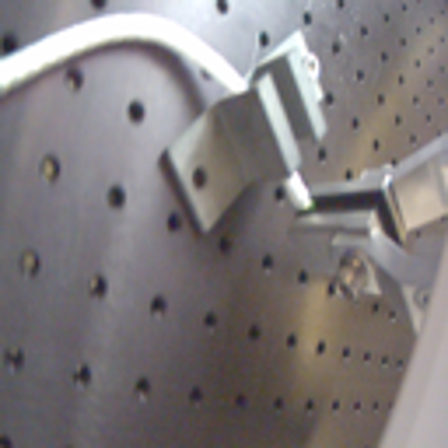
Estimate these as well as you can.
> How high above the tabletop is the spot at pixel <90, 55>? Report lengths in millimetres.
0
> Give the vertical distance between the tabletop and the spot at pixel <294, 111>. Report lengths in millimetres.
21
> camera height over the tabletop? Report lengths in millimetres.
127
